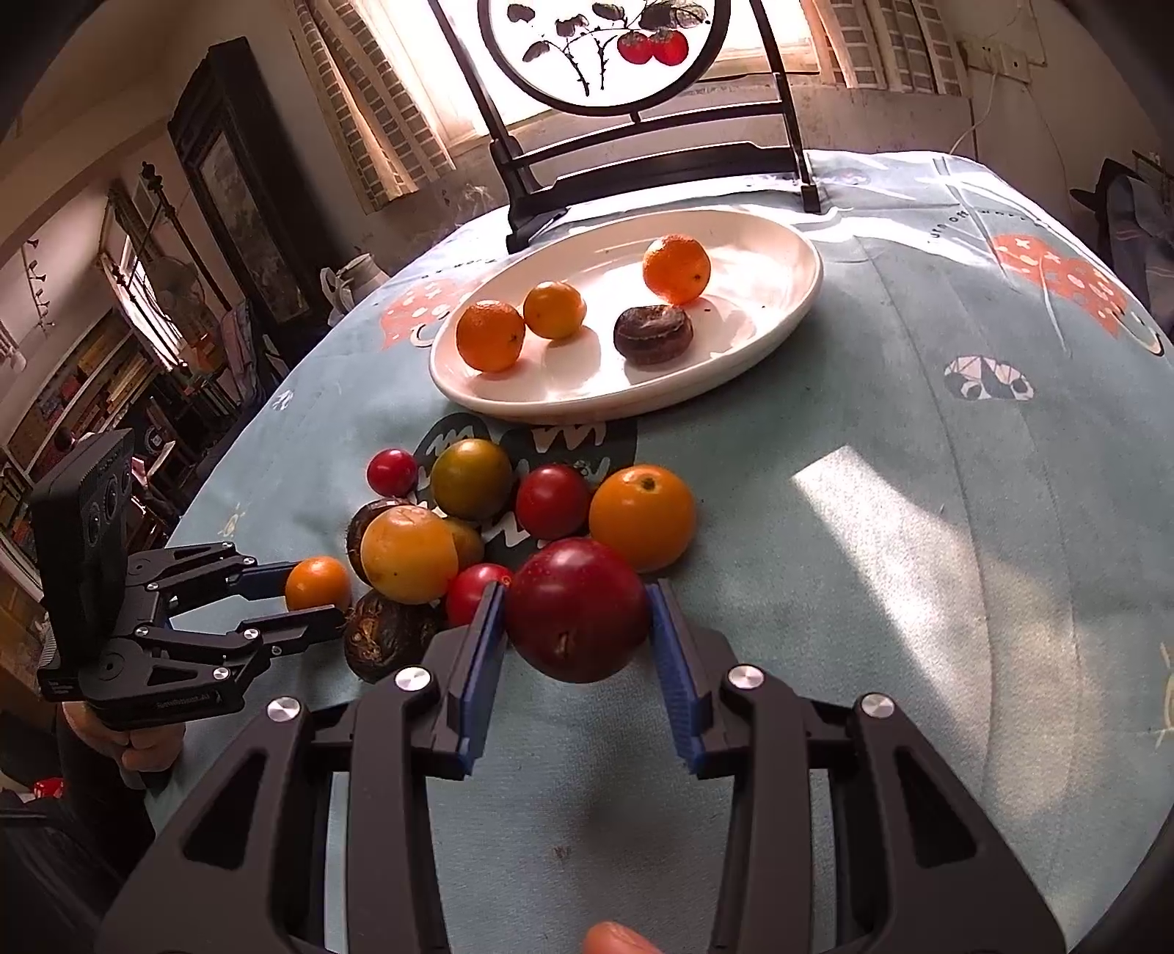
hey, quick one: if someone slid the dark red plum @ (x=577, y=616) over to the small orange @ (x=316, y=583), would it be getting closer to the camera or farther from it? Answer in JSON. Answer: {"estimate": "farther"}
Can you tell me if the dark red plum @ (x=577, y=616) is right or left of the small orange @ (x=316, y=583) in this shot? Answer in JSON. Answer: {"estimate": "right"}
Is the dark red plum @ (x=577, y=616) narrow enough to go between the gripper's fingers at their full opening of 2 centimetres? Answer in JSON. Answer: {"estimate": false}
